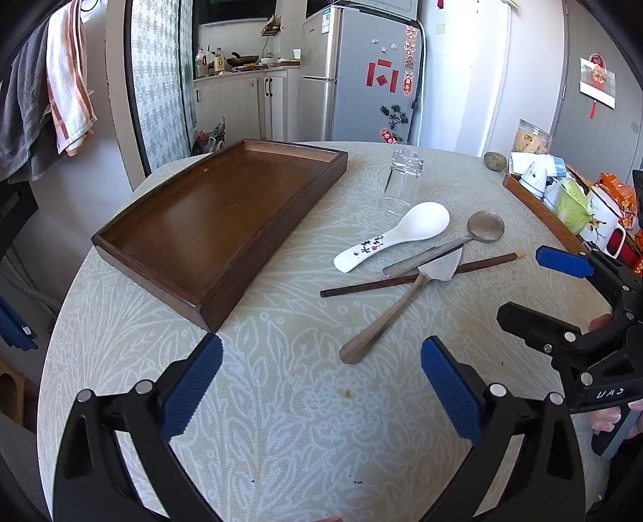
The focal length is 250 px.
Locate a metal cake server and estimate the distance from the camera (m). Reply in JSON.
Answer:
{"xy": [386, 317], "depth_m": 0.164}

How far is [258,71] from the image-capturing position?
4.926 feet

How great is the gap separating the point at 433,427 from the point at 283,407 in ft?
0.29

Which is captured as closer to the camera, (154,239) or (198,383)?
(198,383)

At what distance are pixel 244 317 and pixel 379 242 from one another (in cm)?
12.2

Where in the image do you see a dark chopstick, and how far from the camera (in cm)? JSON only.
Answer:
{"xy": [362, 286], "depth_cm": 18.1}

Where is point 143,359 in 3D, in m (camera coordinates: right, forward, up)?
(-0.119, 0.127, -0.064)

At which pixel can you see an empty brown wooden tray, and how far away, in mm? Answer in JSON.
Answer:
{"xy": [169, 257], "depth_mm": 183}

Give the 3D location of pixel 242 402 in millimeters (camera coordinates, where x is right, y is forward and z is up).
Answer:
(-43, 119, -77)

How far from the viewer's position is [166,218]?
222mm

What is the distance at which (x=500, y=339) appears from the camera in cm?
14.9

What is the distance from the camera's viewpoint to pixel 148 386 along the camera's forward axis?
61 millimetres

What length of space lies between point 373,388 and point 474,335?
0.09 m

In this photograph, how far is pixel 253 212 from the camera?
0.756ft

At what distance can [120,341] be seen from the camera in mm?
133

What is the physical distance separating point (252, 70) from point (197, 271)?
2140mm

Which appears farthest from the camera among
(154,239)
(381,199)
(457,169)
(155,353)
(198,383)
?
(457,169)

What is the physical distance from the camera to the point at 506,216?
28.9 cm

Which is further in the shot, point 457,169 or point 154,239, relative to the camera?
point 457,169

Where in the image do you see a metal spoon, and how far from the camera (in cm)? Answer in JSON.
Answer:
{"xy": [484, 227], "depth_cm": 23.3}

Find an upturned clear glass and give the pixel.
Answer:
(402, 177)

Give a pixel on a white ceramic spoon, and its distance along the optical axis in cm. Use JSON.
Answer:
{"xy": [398, 235], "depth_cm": 21.6}

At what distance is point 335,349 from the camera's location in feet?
0.48
